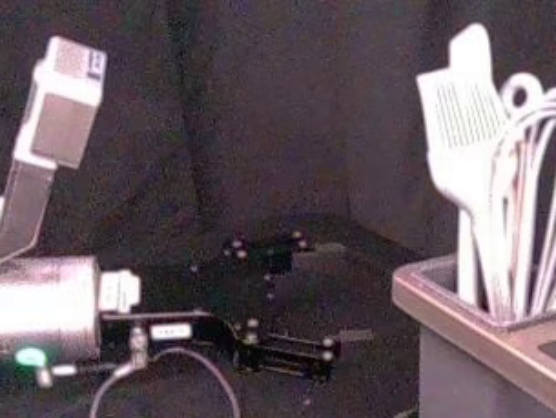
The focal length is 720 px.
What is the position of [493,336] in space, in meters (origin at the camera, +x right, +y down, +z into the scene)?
(0.077, 0.045, 0.248)

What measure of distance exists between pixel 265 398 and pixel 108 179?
388 mm

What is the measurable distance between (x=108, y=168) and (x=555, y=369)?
0.65m

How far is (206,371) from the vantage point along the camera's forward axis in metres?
0.54

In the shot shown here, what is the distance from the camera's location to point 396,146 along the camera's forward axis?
2.953 ft

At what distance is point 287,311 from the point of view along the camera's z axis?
651mm

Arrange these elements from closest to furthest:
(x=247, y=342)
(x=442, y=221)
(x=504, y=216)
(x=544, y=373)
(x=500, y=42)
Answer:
(x=544, y=373), (x=504, y=216), (x=247, y=342), (x=500, y=42), (x=442, y=221)

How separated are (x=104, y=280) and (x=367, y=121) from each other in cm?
54.4

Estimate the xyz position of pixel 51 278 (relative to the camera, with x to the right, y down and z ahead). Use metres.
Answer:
(-0.117, 0.037, 0.382)

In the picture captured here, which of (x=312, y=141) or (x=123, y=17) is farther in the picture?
(x=312, y=141)

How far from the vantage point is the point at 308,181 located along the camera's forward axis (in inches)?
35.64

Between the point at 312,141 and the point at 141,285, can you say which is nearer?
the point at 141,285

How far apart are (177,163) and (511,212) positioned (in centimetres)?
59.1

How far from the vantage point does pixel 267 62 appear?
837 mm

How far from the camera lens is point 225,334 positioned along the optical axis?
0.40 meters

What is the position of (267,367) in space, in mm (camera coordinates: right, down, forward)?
(-6, 87, 388)

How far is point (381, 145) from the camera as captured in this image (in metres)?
0.90

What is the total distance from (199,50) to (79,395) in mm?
423

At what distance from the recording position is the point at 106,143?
2.610 feet

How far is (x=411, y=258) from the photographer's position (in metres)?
0.77

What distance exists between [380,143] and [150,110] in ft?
0.93

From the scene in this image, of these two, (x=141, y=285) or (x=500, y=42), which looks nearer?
(x=141, y=285)

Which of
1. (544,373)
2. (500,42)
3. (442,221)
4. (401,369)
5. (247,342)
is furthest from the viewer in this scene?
(442,221)
